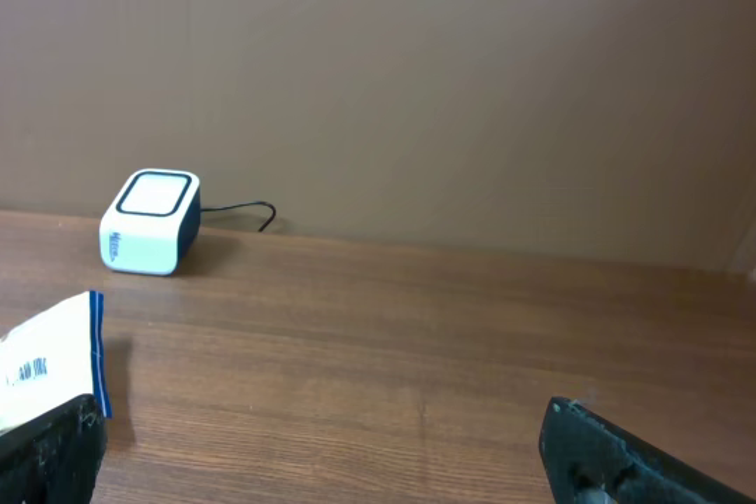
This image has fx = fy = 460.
To pick up the white barcode scanner, how wide is it across?
Answer: 10.6 centimetres
The white pouch and the white barcode scanner: which one is nearer to the camera?
Answer: Looks like the white pouch.
